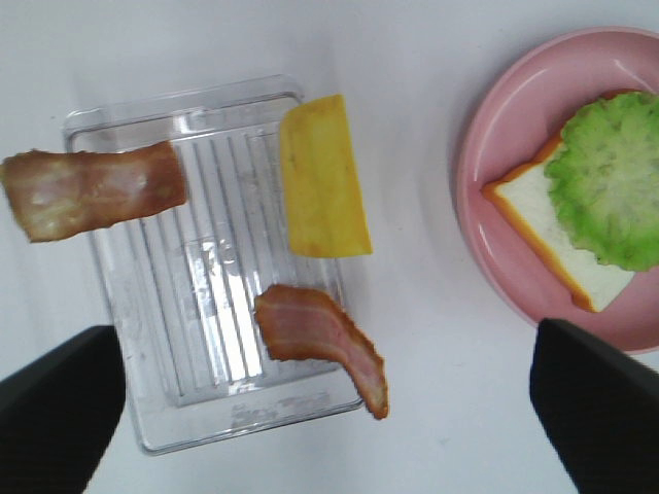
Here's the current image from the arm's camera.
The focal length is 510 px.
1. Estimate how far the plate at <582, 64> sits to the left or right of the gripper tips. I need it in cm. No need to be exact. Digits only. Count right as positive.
17
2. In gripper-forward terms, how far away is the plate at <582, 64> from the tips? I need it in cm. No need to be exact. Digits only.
25
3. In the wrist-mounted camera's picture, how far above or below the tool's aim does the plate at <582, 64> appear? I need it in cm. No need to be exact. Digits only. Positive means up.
5
